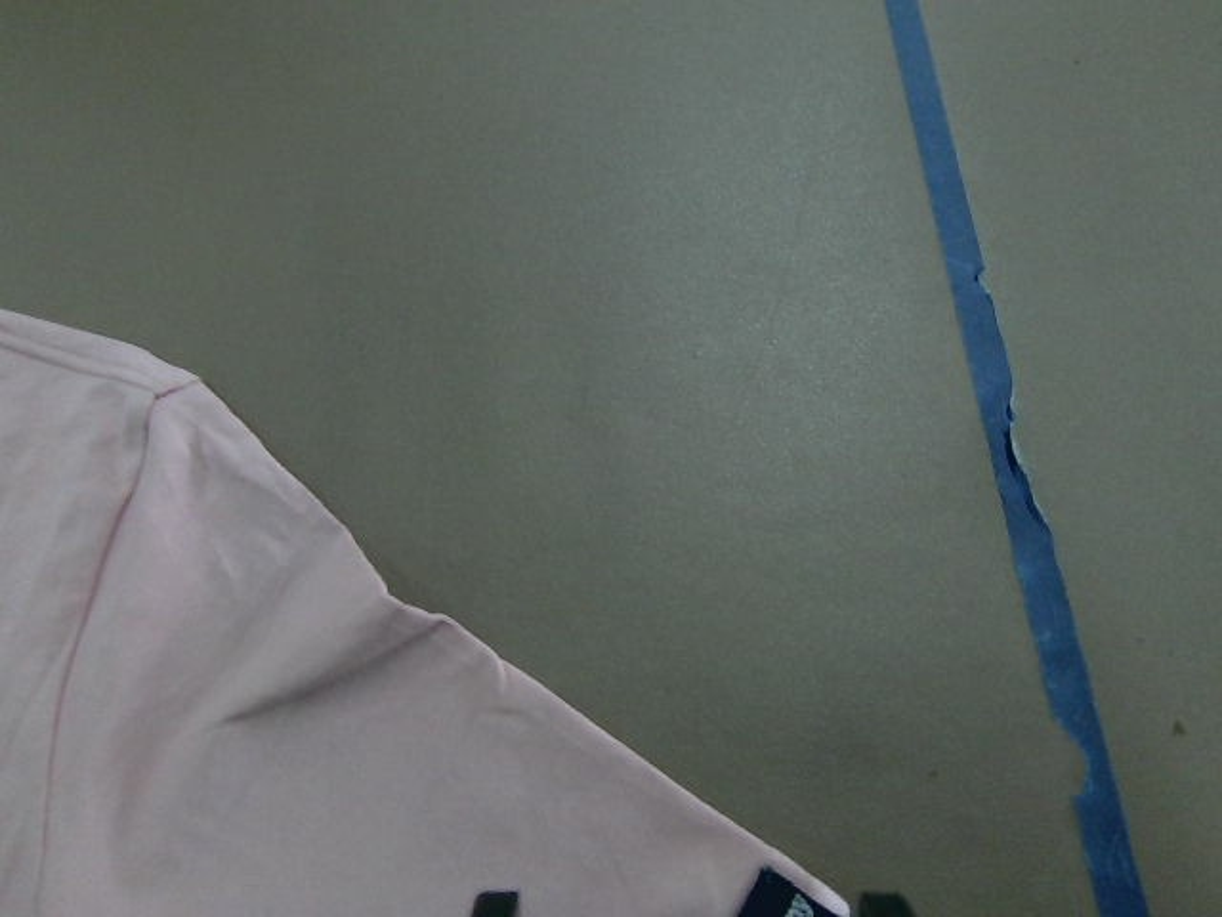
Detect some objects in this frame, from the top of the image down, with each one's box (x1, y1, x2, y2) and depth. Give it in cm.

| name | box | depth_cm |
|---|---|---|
| blue tape | [886, 0, 1148, 917] | 18.9 |
| light pink shirt | [0, 309, 848, 917] | 21.9 |

